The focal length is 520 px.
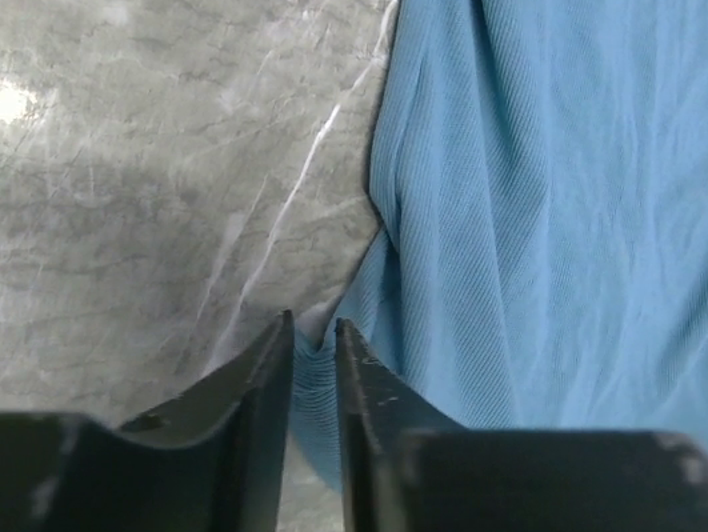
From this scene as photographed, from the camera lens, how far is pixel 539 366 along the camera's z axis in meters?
0.26

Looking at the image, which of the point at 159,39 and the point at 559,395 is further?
the point at 559,395

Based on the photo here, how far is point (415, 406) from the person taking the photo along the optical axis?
3.39 inches

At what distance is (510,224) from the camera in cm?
22.0

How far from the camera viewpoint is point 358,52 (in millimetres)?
175

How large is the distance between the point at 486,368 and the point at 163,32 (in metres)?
0.17

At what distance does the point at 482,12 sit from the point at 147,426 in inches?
7.33

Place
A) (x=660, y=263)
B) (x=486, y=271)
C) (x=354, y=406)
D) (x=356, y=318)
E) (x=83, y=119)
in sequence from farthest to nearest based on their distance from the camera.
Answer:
(x=660, y=263)
(x=486, y=271)
(x=356, y=318)
(x=83, y=119)
(x=354, y=406)

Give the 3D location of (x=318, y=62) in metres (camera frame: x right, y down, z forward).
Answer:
(-0.012, -0.066, 0.167)

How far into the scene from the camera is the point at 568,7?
228 millimetres

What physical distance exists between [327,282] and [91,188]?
0.08 meters

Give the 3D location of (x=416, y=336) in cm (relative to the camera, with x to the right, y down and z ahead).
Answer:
(2.3, 2.6, 19.3)

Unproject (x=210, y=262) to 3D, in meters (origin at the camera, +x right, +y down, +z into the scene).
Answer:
(-0.044, -0.001, 0.158)

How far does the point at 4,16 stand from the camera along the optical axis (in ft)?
0.39

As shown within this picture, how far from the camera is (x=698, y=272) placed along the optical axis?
1.084ft

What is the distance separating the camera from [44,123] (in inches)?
5.04

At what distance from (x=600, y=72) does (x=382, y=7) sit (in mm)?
127

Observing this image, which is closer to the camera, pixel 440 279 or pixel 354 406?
pixel 354 406

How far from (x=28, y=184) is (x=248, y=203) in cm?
6.0

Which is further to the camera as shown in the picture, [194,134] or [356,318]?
[356,318]

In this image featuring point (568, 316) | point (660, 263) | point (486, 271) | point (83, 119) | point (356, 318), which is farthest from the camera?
point (660, 263)

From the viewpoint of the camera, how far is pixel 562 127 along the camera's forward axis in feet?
0.78

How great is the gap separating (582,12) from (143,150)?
0.20m
